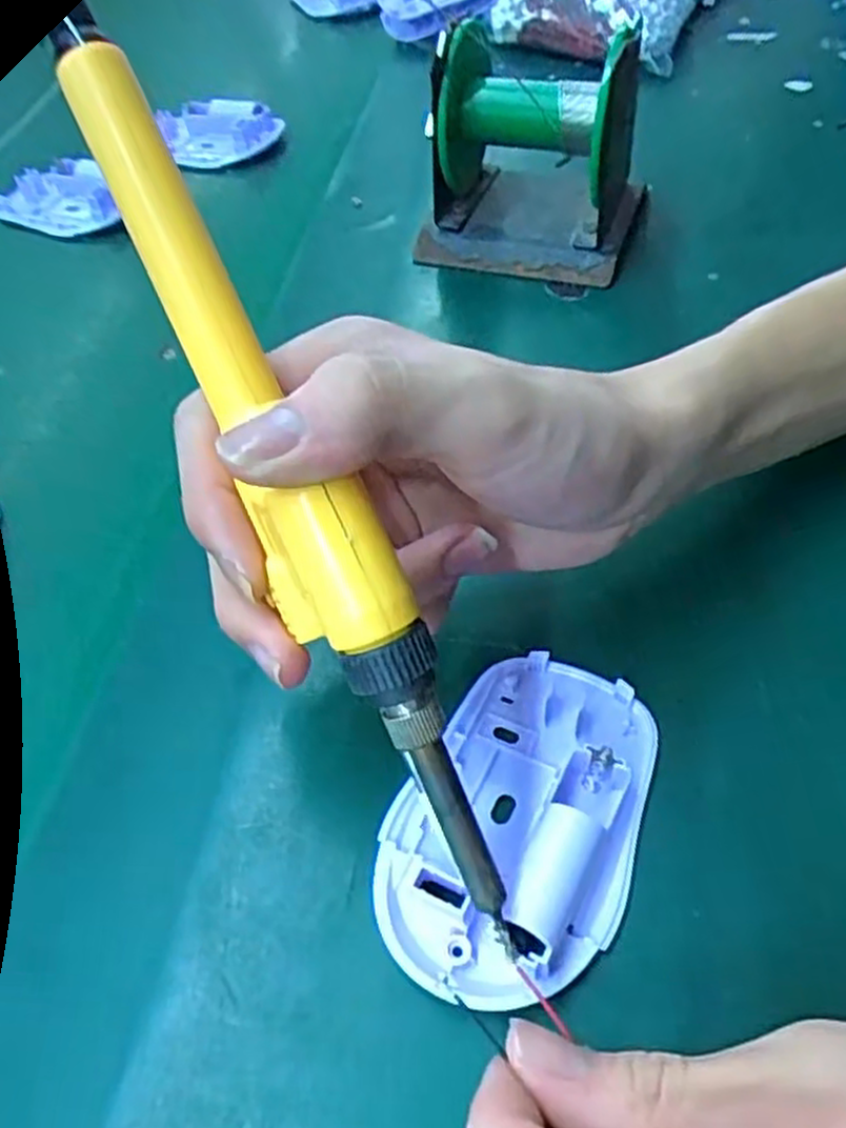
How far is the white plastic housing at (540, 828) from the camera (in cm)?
21.8
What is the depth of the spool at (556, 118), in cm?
37.6
